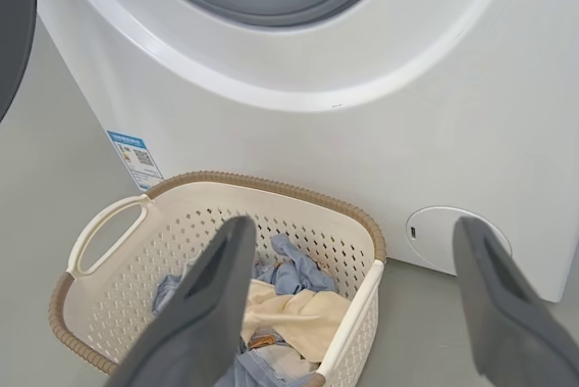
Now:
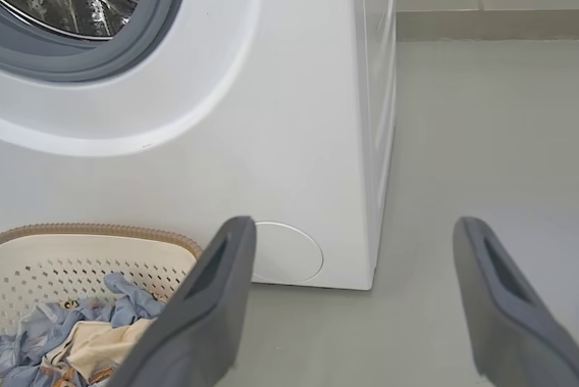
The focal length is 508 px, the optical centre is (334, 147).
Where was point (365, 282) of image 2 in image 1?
[556, 292]
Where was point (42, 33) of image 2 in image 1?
out of view
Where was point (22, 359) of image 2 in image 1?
hidden
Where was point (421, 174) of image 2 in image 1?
out of view
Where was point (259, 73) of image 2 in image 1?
[497, 34]
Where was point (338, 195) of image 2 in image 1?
[559, 193]
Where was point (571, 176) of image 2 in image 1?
out of view
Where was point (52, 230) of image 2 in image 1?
[227, 178]
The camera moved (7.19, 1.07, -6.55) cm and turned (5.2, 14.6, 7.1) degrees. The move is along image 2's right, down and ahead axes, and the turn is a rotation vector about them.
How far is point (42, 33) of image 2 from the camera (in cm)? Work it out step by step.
Same point in image 1: out of view, so can't triangulate
Depth ≈ 49.8 cm
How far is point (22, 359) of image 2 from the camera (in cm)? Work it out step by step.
Same point in image 1: hidden, so can't triangulate
Depth ≈ 52.3 cm
